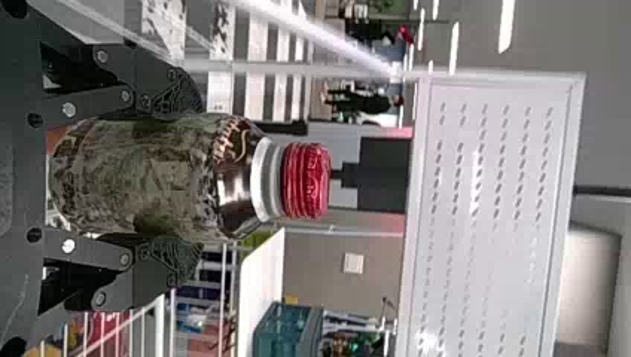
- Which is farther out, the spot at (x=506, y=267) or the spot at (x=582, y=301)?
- the spot at (x=582, y=301)
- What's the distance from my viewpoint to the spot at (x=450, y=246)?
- 0.41 meters
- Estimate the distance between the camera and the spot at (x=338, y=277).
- 2.13 meters
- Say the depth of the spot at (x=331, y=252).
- 2.13 meters
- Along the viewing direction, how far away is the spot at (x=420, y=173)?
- 0.40 meters
